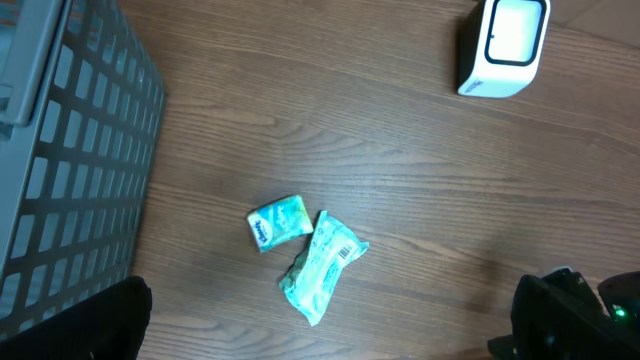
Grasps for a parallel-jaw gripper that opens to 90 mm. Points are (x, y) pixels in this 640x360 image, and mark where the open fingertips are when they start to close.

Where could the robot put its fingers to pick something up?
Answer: [[270, 196], [289, 246]]

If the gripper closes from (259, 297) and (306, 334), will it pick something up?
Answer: No

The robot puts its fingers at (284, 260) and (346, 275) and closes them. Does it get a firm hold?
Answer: Yes

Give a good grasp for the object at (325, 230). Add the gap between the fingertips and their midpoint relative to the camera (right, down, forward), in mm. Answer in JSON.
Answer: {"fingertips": [[294, 248], [342, 281]], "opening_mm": 79, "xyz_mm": [-5, 113, 438]}

